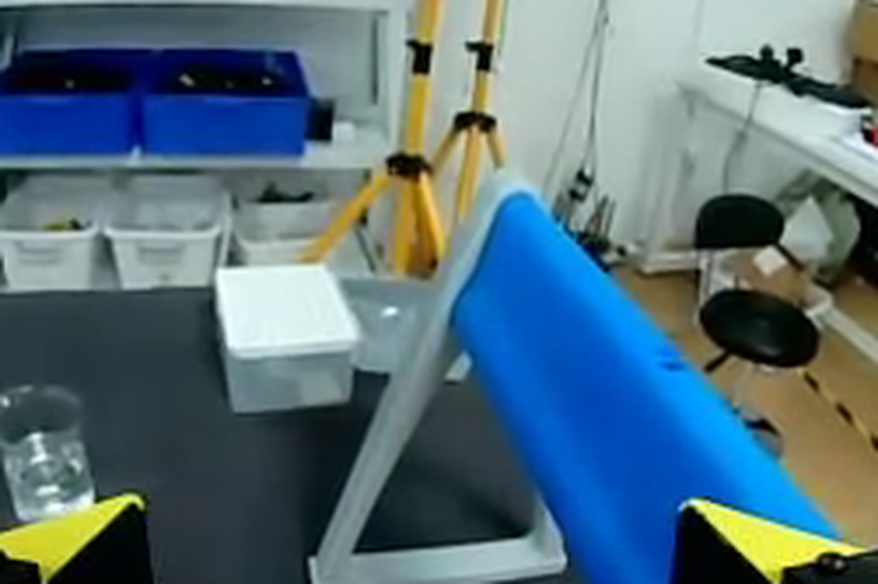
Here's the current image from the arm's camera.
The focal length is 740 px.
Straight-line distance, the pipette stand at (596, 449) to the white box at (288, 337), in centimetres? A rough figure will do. I get 38 cm.
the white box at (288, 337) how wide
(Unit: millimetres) roughly 108 mm
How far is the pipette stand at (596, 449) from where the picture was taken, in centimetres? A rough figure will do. I'd estimate 22 cm.
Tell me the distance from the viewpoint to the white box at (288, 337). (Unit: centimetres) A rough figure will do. Its depth is about 57 cm.
